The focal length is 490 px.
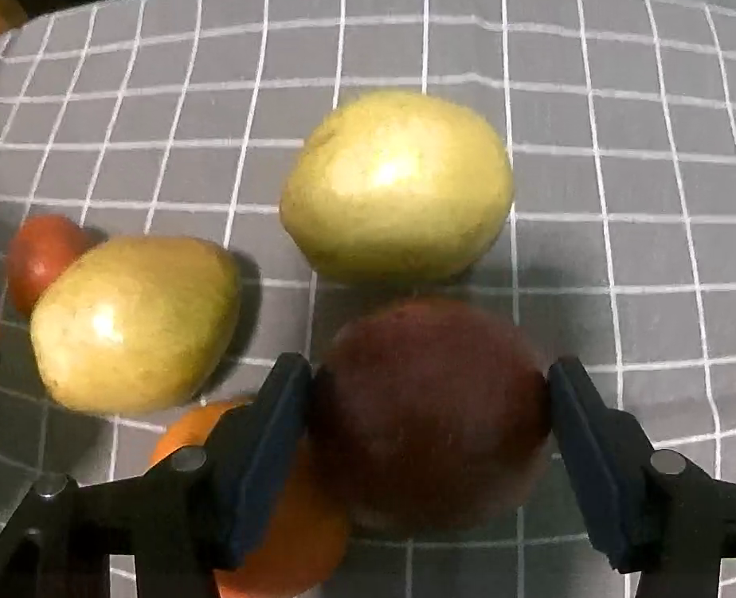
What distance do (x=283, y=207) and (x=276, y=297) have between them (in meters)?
0.046

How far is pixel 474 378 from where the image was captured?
3.64 inches

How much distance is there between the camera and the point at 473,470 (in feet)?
0.298

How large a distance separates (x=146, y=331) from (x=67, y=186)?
133mm

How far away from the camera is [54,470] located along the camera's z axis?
176 mm

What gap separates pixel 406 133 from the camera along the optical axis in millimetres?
141

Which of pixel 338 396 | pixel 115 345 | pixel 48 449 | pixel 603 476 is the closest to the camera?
pixel 603 476

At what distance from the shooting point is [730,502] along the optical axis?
0.060m

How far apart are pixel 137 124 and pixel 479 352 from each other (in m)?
0.214

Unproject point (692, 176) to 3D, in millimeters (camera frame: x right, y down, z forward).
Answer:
(149, -54, 186)

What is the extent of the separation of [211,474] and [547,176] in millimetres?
178

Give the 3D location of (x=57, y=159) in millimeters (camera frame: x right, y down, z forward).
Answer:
(-171, -68, 220)

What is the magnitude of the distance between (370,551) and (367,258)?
0.338 feet

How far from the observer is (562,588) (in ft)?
0.480

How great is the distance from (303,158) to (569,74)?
0.454 feet

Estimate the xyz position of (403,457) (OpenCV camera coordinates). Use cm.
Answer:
(0.6, 3.1, 9.2)

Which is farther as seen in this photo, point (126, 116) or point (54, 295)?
point (126, 116)

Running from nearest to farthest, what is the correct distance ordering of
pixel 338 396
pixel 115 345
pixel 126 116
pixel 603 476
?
pixel 603 476 → pixel 338 396 → pixel 115 345 → pixel 126 116

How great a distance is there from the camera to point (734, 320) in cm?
16.6

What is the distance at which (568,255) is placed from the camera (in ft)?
0.615

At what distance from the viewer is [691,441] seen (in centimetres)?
15.5

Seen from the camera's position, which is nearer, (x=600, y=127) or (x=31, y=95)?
(x=600, y=127)

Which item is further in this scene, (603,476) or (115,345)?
(115,345)
